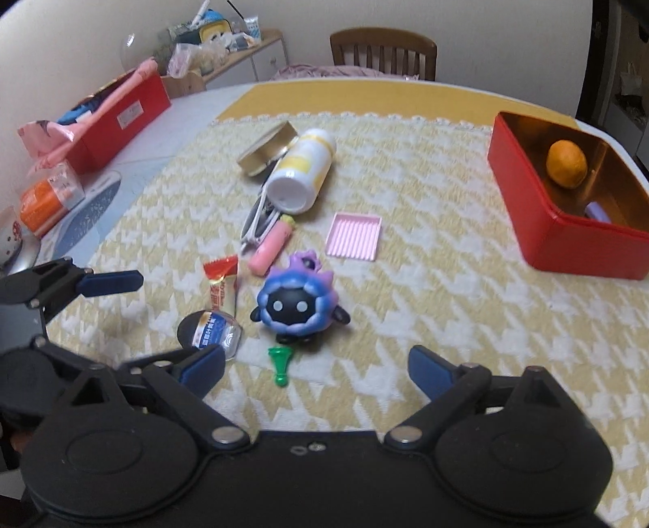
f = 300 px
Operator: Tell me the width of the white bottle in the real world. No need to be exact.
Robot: 42 mm
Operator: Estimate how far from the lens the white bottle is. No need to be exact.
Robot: 243 mm
